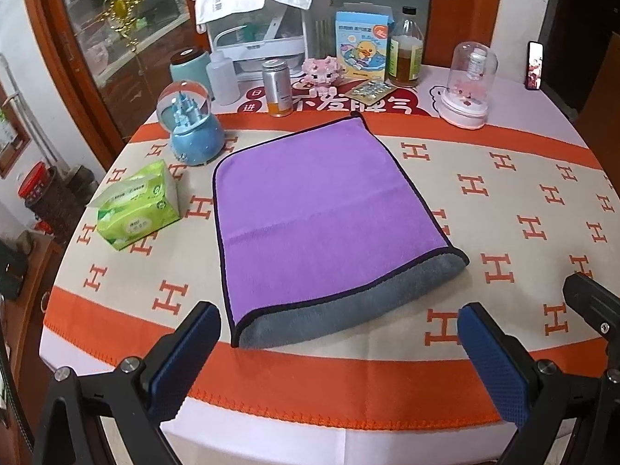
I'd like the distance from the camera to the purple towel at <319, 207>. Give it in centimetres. 39.3 centimetres.
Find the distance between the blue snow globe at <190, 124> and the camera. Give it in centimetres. 41.2 centimetres.
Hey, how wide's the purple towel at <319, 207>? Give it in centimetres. 29.4 centimetres.
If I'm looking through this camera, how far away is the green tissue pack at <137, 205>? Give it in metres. 0.337 metres.
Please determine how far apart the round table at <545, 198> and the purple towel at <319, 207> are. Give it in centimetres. 39.5 centimetres.
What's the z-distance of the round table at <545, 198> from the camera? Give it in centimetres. 40.2 centimetres.
